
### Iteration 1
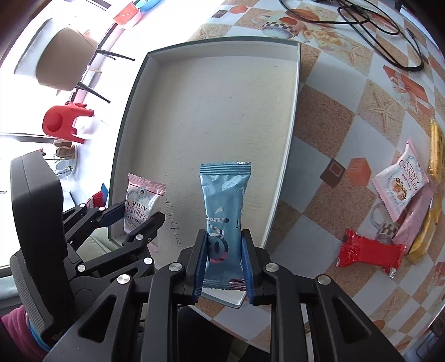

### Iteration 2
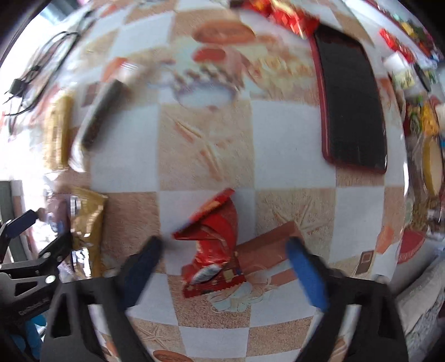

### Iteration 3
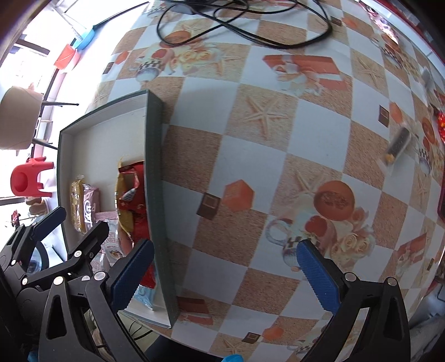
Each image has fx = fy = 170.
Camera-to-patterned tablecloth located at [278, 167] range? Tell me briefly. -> I'd estimate 0.197 metres.
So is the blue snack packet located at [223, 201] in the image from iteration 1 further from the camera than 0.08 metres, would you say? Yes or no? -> yes
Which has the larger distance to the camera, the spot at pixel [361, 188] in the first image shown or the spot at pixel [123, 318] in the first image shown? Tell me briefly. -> The spot at pixel [361, 188] in the first image shown.
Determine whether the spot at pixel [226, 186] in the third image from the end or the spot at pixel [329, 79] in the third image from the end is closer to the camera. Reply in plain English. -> The spot at pixel [226, 186] in the third image from the end, I think.
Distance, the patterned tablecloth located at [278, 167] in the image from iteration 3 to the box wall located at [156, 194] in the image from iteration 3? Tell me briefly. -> 0.155 metres
